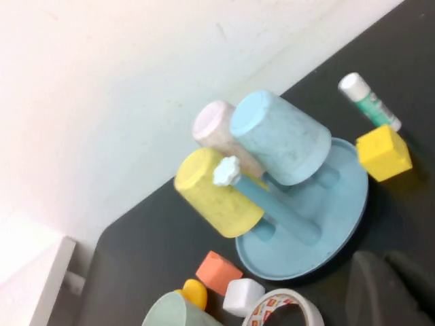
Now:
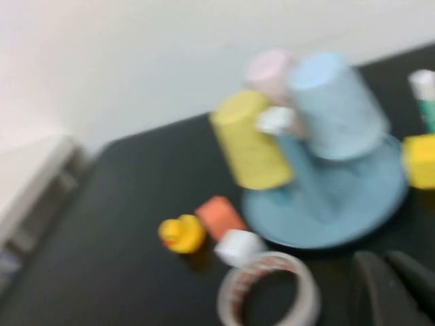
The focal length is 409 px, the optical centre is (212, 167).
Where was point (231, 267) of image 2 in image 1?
[242, 318]
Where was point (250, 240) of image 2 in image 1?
[250, 286]
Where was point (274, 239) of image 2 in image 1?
[271, 277]
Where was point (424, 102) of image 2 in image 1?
[359, 102]
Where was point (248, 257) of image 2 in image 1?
[253, 303]
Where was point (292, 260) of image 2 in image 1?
[291, 293]
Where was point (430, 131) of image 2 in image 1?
[377, 125]
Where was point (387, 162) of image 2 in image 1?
[348, 167]
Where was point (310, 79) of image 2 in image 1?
[245, 123]
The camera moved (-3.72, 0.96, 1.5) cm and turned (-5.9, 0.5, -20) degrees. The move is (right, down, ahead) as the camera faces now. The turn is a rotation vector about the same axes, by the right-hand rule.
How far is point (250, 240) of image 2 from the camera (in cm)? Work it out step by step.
In image 1: (250, 286)
Lens distortion: small
With the camera's turn undone = (250, 286) rotated by (5.9, -0.5, 20) degrees = (211, 247)
Parallax in x = 211 - 250 = -39 px
Pixels from centre = 211 - 212 = -1 px
Depth = (focal length * move right - pixels from centre * move ahead) / parallax = (409 * (-3.72) - (-1) * 1.5) / (-39) = (-1521.48 - (-1.5)) / (-39) = -1519.98 / (-39) = 39.0 cm
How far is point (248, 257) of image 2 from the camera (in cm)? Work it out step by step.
In image 1: (253, 303)
Lens distortion: small
With the camera's turn undone = (253, 303) rotated by (5.9, -0.5, 20) degrees = (208, 263)
Parallax in x = 208 - 248 = -40 px
Pixels from centre = 208 - 212 = -4 px
Depth = (focal length * move right - pixels from centre * move ahead) / parallax = (409 * (-3.72) - (-4) * 1.5) / (-40) = (-1521.48 - (-6)) / (-40) = -1515.48 / (-40) = 37.9 cm
